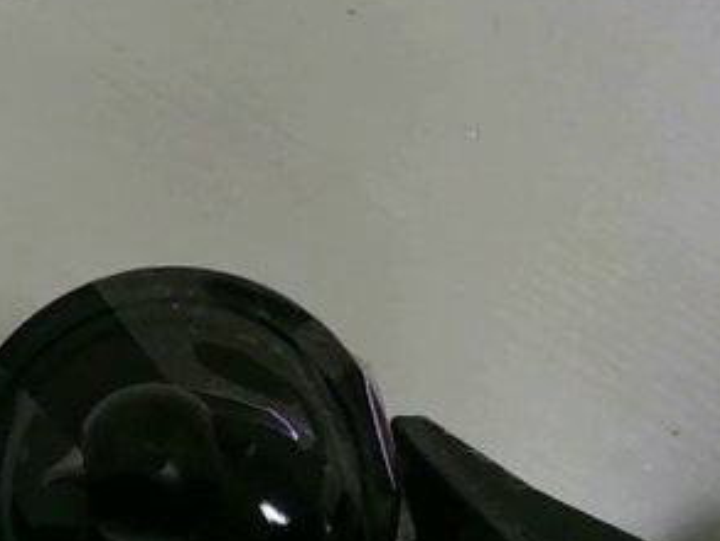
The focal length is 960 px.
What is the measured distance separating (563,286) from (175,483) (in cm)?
17.2

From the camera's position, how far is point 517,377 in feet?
0.82

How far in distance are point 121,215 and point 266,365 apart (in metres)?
0.13

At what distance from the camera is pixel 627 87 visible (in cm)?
27.6

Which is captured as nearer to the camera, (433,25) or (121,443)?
(121,443)

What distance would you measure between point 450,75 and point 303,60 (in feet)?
0.13

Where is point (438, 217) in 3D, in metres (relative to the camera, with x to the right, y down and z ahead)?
(0.019, -0.013, 0.258)

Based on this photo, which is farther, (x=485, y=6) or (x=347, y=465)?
(x=485, y=6)

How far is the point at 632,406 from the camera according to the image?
25.2 cm

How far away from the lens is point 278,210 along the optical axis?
25.2 centimetres

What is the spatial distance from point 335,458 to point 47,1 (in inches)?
7.27

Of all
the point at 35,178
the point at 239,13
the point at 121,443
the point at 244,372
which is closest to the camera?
the point at 121,443

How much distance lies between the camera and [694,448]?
0.25 metres

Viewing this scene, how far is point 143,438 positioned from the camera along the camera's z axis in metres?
0.10

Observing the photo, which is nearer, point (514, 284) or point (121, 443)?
point (121, 443)

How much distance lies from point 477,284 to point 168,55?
102mm

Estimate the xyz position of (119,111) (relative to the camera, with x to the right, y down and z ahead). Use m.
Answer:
(-0.064, -0.042, 0.253)

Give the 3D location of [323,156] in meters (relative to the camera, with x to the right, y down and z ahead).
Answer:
(-0.010, -0.030, 0.258)

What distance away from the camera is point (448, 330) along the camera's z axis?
0.25m

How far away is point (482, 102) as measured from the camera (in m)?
0.27

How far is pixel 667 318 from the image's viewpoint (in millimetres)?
260

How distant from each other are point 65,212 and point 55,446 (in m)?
0.13

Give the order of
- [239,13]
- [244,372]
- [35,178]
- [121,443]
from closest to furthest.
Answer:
1. [121,443]
2. [244,372]
3. [35,178]
4. [239,13]
